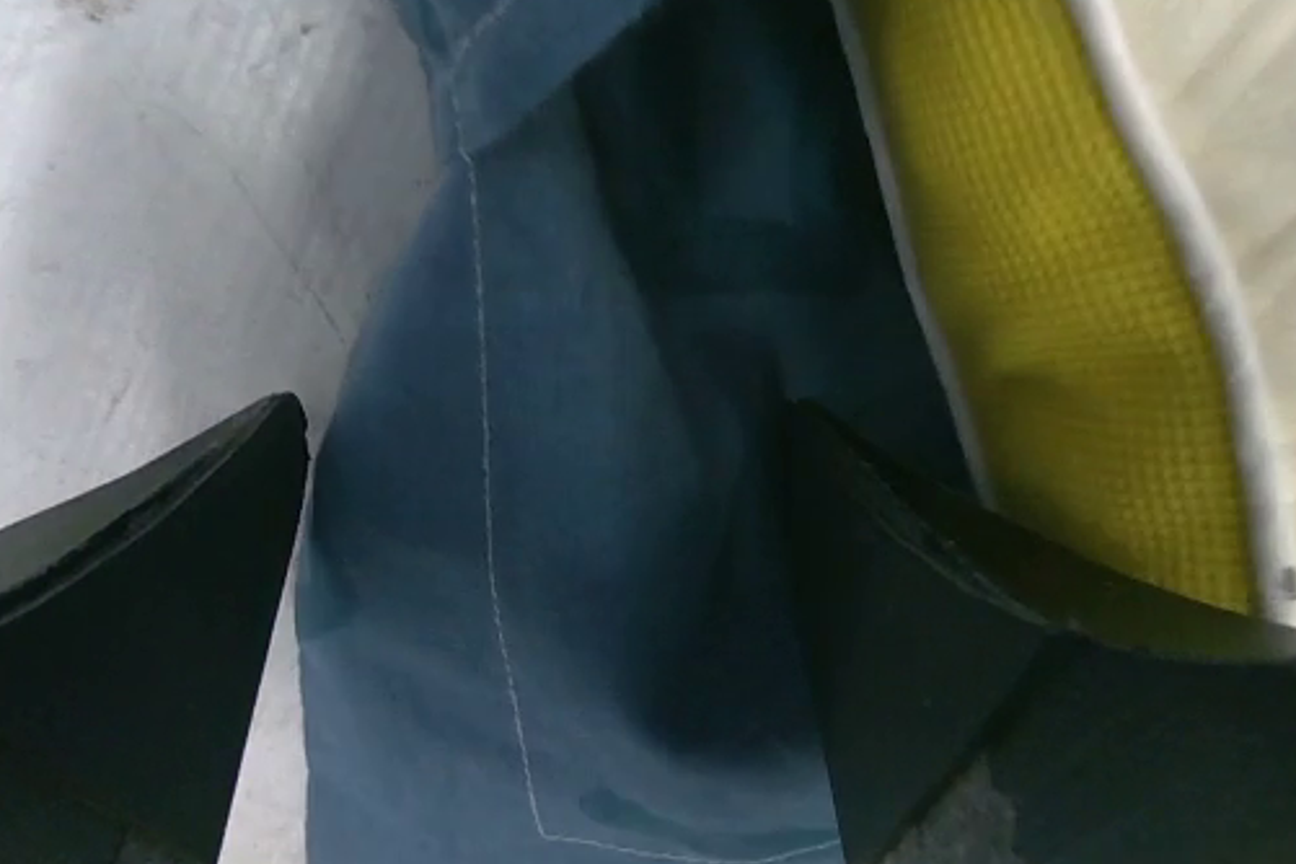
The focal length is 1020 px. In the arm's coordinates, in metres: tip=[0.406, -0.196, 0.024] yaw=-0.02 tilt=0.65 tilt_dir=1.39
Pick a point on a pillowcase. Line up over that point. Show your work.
Pillowcase: pixel (534, 526)
Where the gripper would land: (549, 417)
Offset right in the picture: about -0.003 m
Offset up in the picture: about -0.004 m
Picture right, in the arm's axes = (cos(yaw), sin(yaw)) = (cos(-0.02), sin(-0.02)) = (1.000, -0.020)
Picture up, in the arm's axes = (-sin(yaw), cos(yaw)) = (0.020, 1.000)
Move = offset right * picture right + offset up * picture up = -0.003 * (1.000, -0.020) + (-0.004) * (0.020, 1.000) = (-0.003, -0.004) m
Goal = tip + move = (0.406, -0.196) + (-0.003, -0.004) = (0.403, -0.200) m
Distance to move = sqrt((-0.003)^2 + (-0.004)^2) = 0.005 m
Lined up before moving (within 0.02 m)? 0.005 < 0.02, so yes
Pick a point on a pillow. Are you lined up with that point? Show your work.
Pillow: pixel (1025, 190)
Where the gripper would land: (549, 417)
Offset right in the picture: about 0.040 m
Offset up in the picture: about 0.041 m
Picture right, in the arm's axes = (cos(yaw), sin(yaw)) = (cos(-0.02), sin(-0.02)) = (1.000, -0.020)
Picture up, in the arm's axes = (-sin(yaw), cos(yaw)) = (0.020, 1.000)
Move = offset right * picture right + offset up * picture up = 0.040 * (1.000, -0.020) + 0.041 * (0.020, 1.000) = (0.041, 0.040) m
Goal = tip + move = (0.406, -0.196) + (0.041, 0.040) = (0.447, -0.156) m
Distance to move = sqrt(0.041^2 + 0.040^2) = 0.057 m
Lined up (within 0.02 m)? 0.057 >= 0.02, so no
